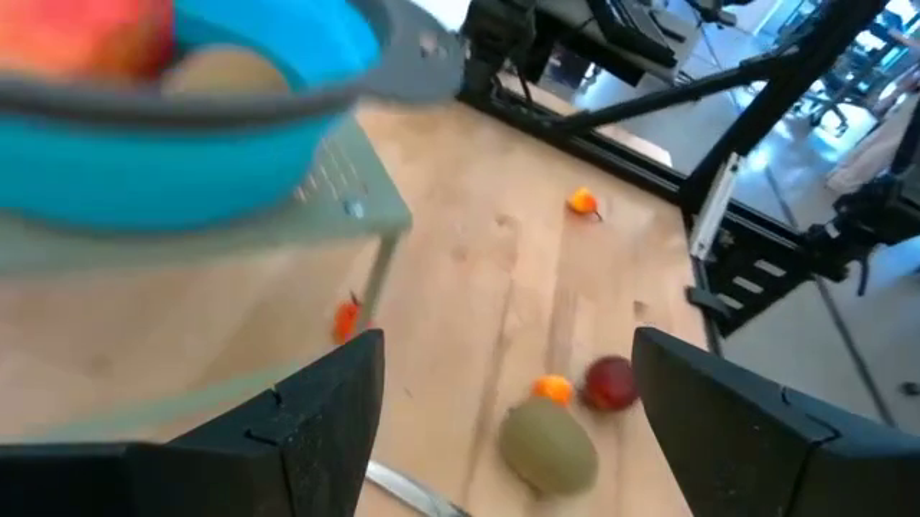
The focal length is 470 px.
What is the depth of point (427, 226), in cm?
47.3
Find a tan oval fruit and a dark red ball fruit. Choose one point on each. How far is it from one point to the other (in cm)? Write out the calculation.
Tan oval fruit: at (544, 440), depth ≈ 30.8 cm
Dark red ball fruit: at (608, 389), depth ≈ 36.8 cm
Offset in the image plane ≈ 6.4 cm
Depth offset = 36.8 − 30.8 = 6.0 cm
Total distance = √(offset in the image plane² + depth offset²) = √(6.4² + 6.0²) = 8.8 cm
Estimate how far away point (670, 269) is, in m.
0.580
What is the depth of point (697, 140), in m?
3.484
